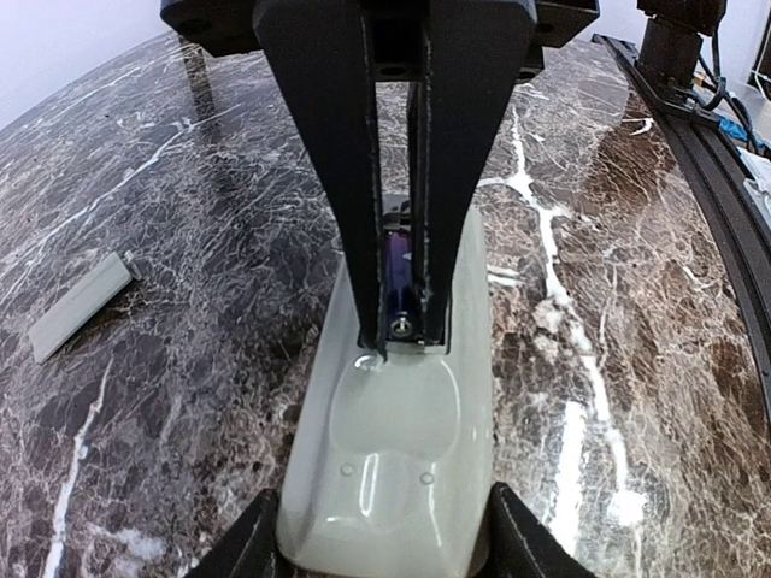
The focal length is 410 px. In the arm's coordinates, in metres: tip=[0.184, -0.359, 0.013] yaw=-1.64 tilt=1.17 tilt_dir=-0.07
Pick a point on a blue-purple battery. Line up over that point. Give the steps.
Blue-purple battery: at (402, 310)
Spot straight below the gripper: (385, 509)
Gap right in the image: about 0.005 m
Gap up in the image: about 0.043 m
Image right, in the arm's axes = (cos(yaw), sin(yaw)) = (cos(-1.64), sin(-1.64)) = (-0.069, -0.998)
Image up, in the arm's axes = (-sin(yaw), cos(yaw)) = (0.998, -0.069)
Move = gap right * image right + gap up * image up = 0.005 * (-0.069, -0.998) + 0.043 * (0.998, -0.069) = (0.043, -0.008) m
Goal = tip + move = (0.184, -0.359) + (0.043, -0.008) = (0.227, -0.367) m
Length of the move = sqrt(0.043^2 + (-0.008)^2) = 0.044 m
Lined up before the move (within 0.02 m)? 0.044 >= 0.02, so no
